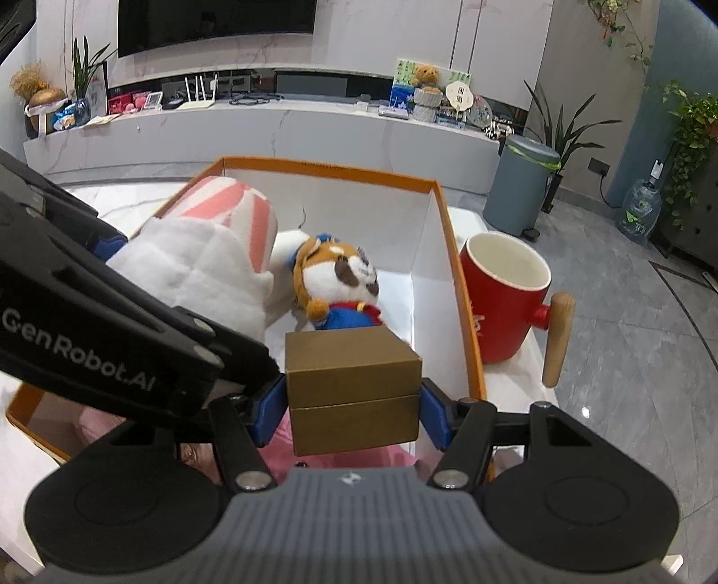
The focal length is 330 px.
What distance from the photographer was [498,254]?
283 millimetres

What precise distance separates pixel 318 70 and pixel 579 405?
5.900 ft

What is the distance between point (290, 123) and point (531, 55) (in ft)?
4.438

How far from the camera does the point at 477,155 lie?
1.383m

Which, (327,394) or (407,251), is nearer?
(327,394)

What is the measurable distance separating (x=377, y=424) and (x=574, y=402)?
833 millimetres

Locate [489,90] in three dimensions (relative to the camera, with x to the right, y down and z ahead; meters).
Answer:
(0.718, -1.097, 1.364)

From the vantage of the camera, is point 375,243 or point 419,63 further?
point 419,63

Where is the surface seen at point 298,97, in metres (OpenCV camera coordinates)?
(-0.302, -1.068, 1.491)

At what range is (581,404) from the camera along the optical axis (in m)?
0.668

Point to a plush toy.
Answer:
[334,279]

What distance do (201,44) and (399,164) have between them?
4.189 ft

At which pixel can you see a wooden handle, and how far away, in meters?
(558, 340), 0.232 meters

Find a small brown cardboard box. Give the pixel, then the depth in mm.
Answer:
[352,387], 107 mm

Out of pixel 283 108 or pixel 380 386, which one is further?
pixel 283 108

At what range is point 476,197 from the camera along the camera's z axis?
1484 millimetres

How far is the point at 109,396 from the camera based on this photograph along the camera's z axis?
55 millimetres

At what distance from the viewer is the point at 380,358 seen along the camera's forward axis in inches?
4.37

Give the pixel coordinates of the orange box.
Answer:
[453, 252]

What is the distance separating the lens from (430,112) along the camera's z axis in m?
1.360

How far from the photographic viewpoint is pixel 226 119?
4.287 ft
